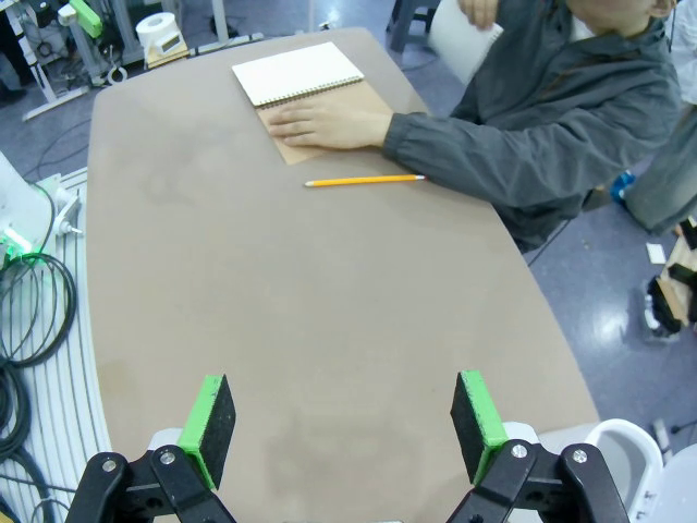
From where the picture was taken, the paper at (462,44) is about 61.4 centimetres away.
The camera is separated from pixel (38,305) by 58.2 centimetres.
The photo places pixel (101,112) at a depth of 60.6 centimetres.
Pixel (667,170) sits 140.6 centimetres from the camera.
